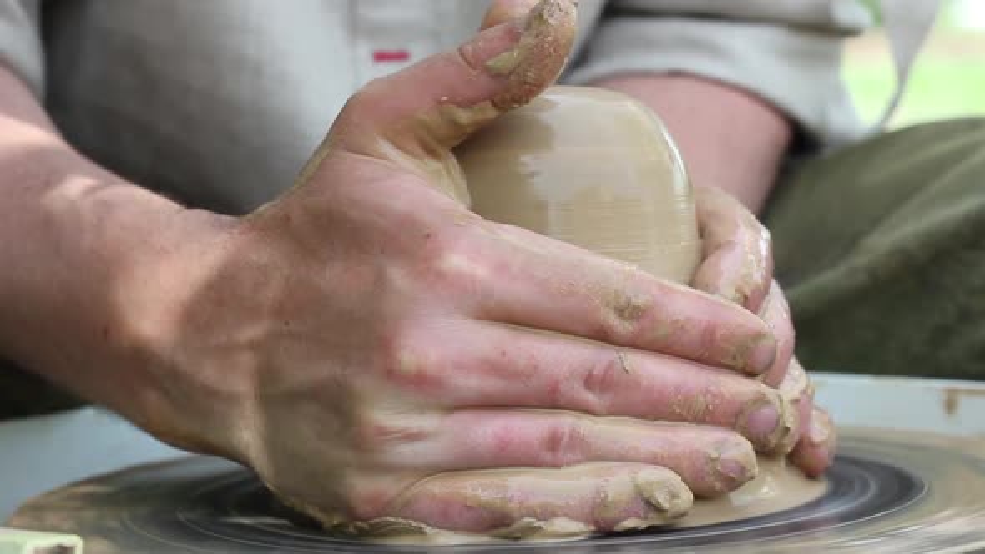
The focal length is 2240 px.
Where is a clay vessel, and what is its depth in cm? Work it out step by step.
Location: (588, 179)
Endpoints: (479, 132), (697, 226)
Apparent size = sqrt((697 - 479)^2 + (226 - 132)^2) = 237 px
Actual size ≈ 6.2 cm
Depth = focal length * actual size / apparent size = 2240 * 6.2 / 237 = 58.6 cm
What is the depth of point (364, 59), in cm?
86.5
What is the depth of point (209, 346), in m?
0.58
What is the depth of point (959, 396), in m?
0.71
